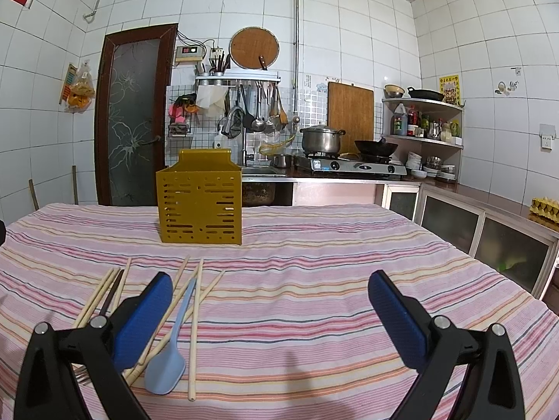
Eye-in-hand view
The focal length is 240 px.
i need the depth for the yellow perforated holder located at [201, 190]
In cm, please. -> 39.4 centimetres
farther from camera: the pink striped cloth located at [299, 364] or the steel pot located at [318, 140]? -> The steel pot
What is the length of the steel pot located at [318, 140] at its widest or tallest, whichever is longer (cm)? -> 23.4 centimetres
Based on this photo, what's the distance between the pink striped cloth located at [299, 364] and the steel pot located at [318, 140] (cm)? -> 133.6 centimetres
